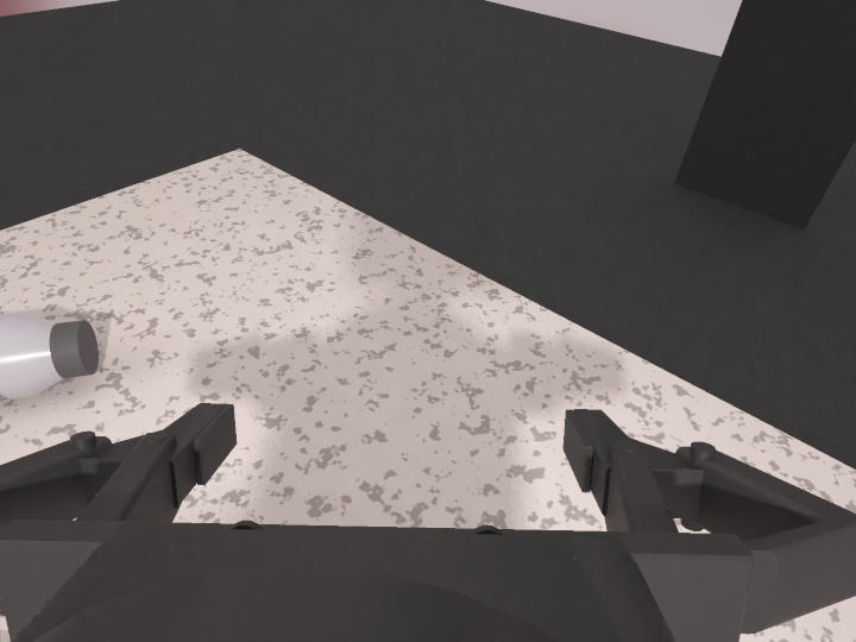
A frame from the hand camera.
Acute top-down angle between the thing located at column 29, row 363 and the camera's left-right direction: 15 deg
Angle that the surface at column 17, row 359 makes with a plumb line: 32 deg
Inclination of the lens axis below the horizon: 41 deg
